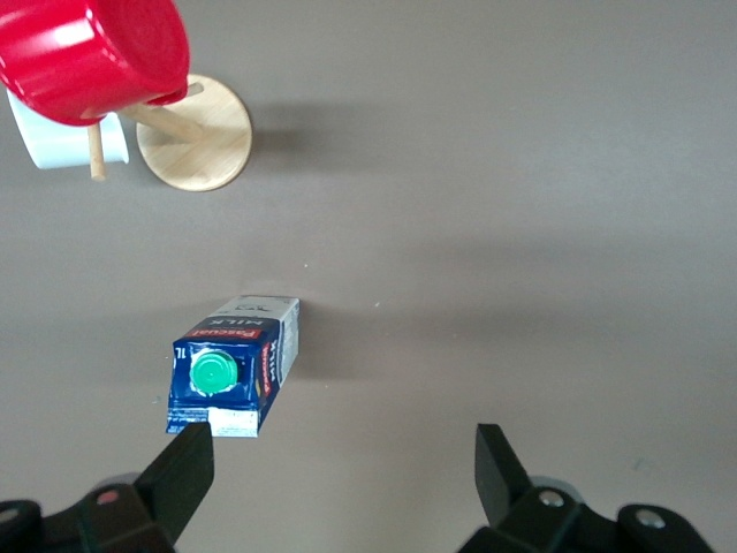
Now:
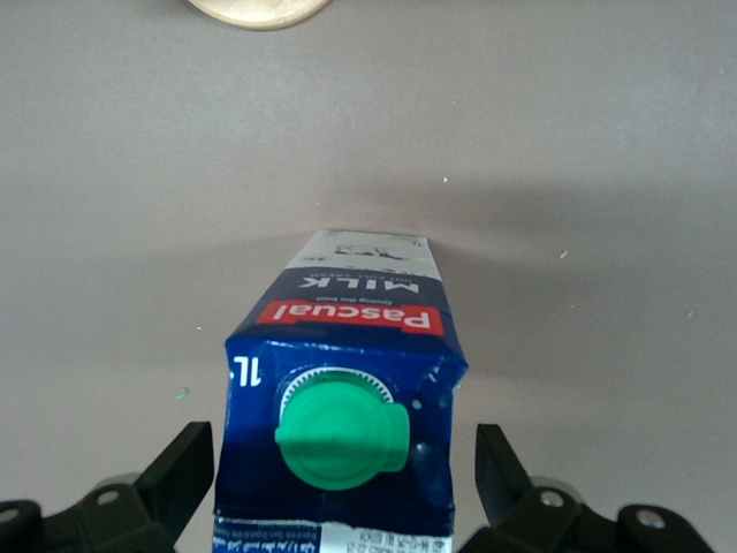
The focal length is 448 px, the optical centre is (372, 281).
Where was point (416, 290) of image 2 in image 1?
[259, 324]
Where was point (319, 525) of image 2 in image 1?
[207, 409]
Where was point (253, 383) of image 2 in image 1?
[183, 357]
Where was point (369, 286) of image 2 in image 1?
[239, 322]
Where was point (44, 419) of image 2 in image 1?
[65, 424]
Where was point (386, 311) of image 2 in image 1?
[238, 331]
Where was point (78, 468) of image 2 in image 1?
[86, 457]
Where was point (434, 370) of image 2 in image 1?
[249, 350]
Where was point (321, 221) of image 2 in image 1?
[238, 291]
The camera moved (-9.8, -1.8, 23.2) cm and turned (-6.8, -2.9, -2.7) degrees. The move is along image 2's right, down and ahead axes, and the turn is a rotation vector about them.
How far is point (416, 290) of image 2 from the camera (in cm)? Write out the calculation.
Match in image 1: (259, 324)
Lens distortion: small
Without the rotation = (259, 324) rotated by (6.8, 2.9, 2.7) degrees = (283, 266)
Shift in x = 283 - 416 = -133 px
Pixels from centre = 283 - 372 = -89 px
Depth = (focal length * move right - pixels from centre * move ahead) / shift = (448 * (-9.8) - (-89) * 23.2) / (-133) = (-4390.4 - (-2064.8)) / (-133) = -2325.6 / (-133) = 17.5 cm
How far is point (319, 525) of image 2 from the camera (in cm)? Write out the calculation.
Match in image 1: (207, 409)
Lens distortion: small
Without the rotation = (207, 409) rotated by (6.8, 2.9, 2.7) degrees = (232, 344)
Shift in y = 344 - 525 = -181 px
Pixels from centre = 344 - 281 = 63 px
Depth = (focal length * move down - pixels from centre * move ahead) / shift = (448 * (-1.8) - 63 * 23.2) / (-181) = (-806.4 - 1461.6) / (-181) = -2268 / (-181) = 12.5 cm
